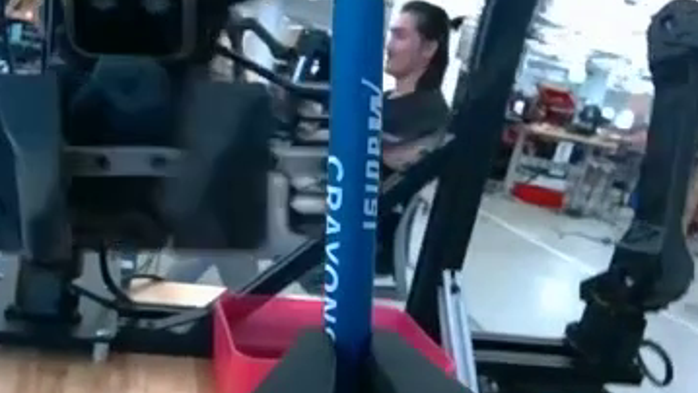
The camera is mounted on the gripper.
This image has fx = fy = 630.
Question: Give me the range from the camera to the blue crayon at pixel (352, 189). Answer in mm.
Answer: 97

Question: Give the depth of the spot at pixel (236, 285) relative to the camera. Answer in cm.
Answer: 57.8

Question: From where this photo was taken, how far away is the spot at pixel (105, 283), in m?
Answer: 0.562

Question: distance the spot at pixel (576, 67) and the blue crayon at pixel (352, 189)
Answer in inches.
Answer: 209.7

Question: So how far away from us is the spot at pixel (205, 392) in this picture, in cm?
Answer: 51.5

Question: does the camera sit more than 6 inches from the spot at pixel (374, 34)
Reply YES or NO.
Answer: NO

